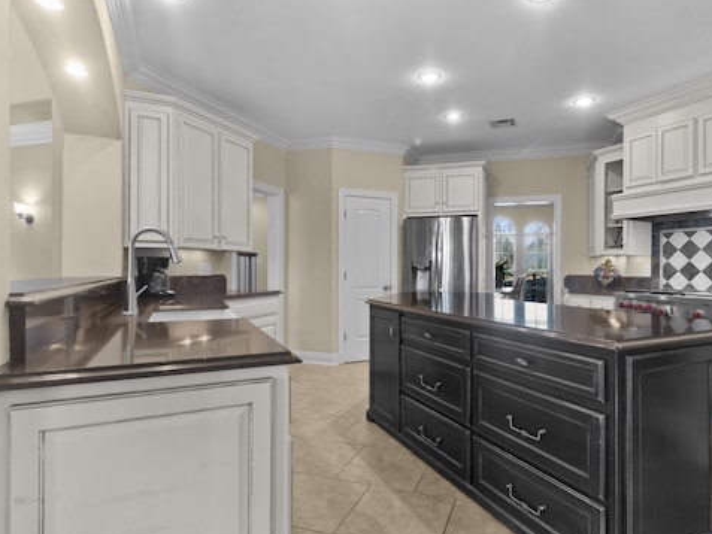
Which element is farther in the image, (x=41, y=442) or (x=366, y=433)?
(x=366, y=433)

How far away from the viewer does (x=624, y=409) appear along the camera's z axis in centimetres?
138

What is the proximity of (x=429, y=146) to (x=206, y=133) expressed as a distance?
2755 mm

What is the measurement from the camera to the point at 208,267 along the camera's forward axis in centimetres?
411

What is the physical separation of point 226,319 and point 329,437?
1468 millimetres

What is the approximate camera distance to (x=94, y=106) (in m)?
2.92

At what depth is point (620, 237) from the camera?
437cm

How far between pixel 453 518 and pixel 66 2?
2.81 meters

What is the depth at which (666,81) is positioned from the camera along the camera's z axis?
126 inches

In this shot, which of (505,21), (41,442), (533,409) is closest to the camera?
(41,442)

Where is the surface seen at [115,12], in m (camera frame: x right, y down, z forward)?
(-1.29, -1.39, 2.53)

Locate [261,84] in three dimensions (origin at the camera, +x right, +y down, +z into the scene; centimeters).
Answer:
(-75, -149, 365)

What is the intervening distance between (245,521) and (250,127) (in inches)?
165

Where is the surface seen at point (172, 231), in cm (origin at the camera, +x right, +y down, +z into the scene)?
(-133, -26, 337)

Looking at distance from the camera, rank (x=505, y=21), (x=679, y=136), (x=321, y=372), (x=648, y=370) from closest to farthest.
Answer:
(x=648, y=370), (x=505, y=21), (x=679, y=136), (x=321, y=372)

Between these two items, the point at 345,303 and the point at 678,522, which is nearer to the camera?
the point at 678,522

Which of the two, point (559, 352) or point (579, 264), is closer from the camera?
point (559, 352)

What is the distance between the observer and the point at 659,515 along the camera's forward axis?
1426mm

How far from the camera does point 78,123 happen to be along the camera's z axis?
310 centimetres

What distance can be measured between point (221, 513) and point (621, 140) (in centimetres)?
497

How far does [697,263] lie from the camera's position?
3698 mm

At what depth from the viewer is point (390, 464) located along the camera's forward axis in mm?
2500

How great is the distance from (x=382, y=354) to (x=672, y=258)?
10.0 ft
